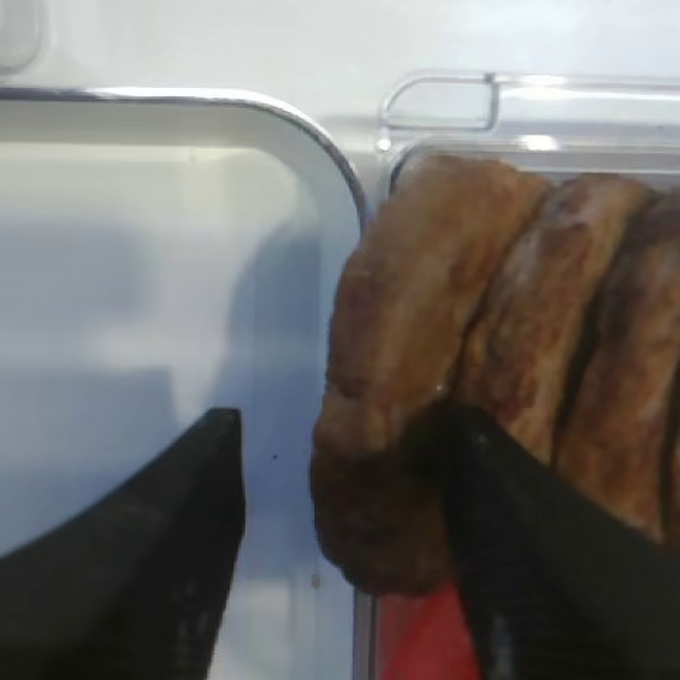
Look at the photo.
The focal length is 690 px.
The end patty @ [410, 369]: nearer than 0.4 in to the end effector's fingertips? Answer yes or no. no
